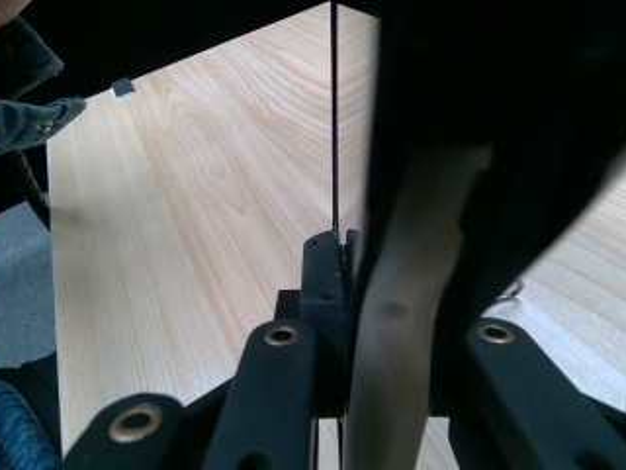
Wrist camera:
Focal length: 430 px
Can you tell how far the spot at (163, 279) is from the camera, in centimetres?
25.0 cm

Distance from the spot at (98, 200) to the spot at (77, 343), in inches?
5.2 in

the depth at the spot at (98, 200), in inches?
12.7 in

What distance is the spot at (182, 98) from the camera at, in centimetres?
42.3 cm

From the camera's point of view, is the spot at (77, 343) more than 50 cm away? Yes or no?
no

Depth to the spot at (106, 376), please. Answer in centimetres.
21.0 cm

